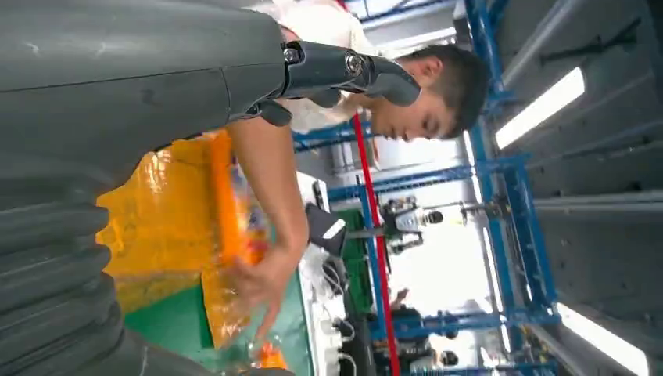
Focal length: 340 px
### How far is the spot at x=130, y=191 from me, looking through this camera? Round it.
Close to 42cm.

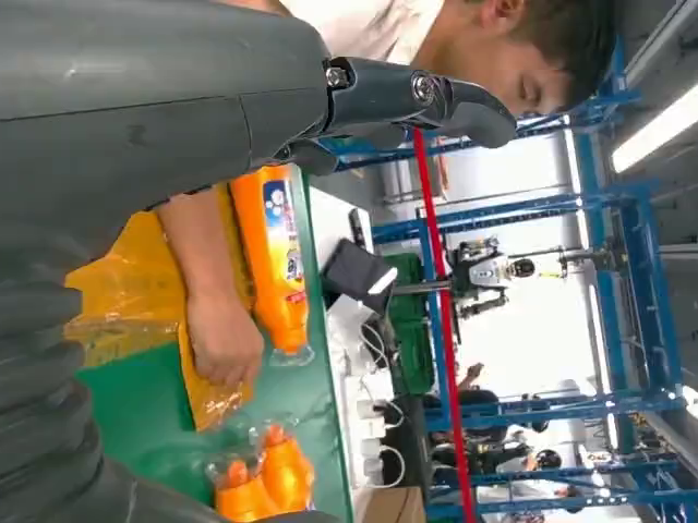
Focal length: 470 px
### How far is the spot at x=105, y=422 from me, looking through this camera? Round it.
Close to 43cm.

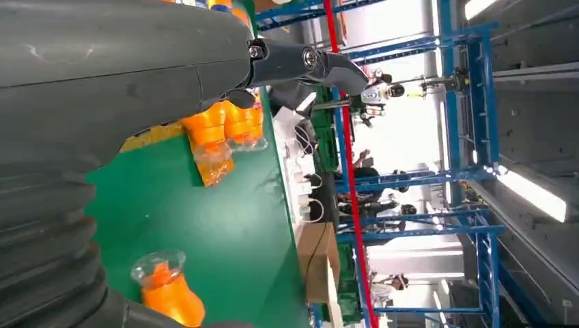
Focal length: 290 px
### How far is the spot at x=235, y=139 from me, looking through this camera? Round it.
Close to 58cm.

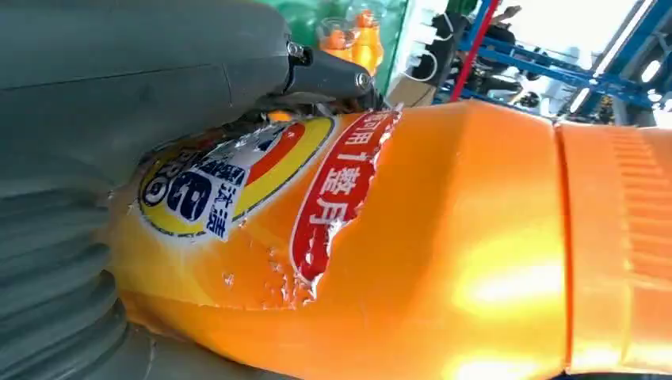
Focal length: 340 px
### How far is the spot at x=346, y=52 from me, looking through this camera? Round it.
Close to 52cm.

